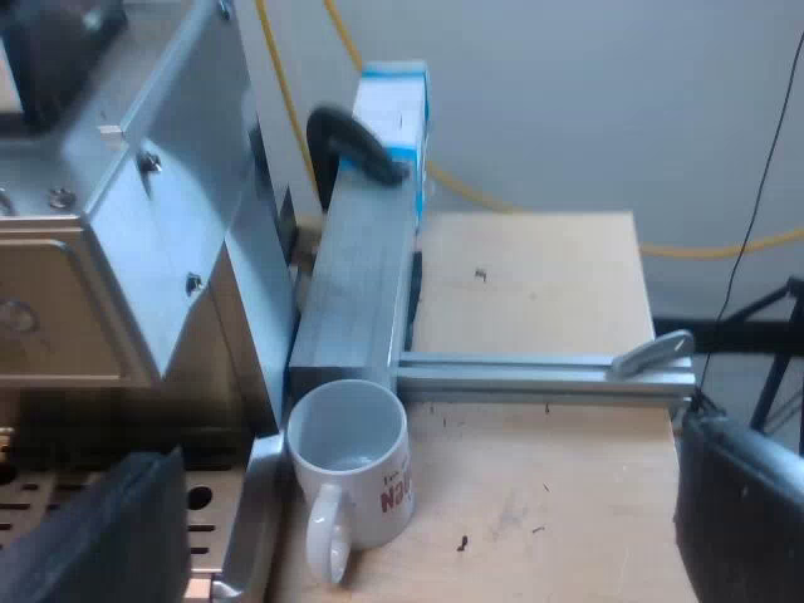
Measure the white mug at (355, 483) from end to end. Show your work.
True size ≈ 11.8 cm
Edge pixels: (338, 381), (366, 546)
Apparent size = √((366 − 338)² + (546 − 381)²) = 167 px
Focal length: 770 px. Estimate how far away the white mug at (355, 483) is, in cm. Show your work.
Distance = focal length × true size / apparent size = 770 × 11.8 / 167 = 54.4 cm
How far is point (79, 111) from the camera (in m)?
0.361
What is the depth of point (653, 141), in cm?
126.1
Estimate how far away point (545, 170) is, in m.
1.315
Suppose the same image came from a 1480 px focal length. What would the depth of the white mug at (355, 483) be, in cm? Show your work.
Distance = focal length × true size / apparent size = 1480 × 11.8 / 167 = 104.6 cm
